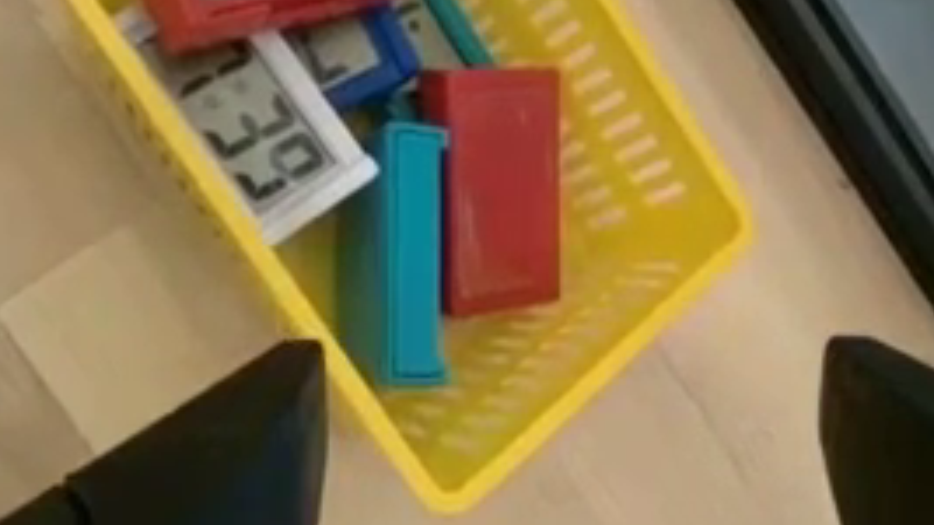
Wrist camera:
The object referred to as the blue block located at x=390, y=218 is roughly 61 millimeters long.
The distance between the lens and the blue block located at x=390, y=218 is 266 millimeters.
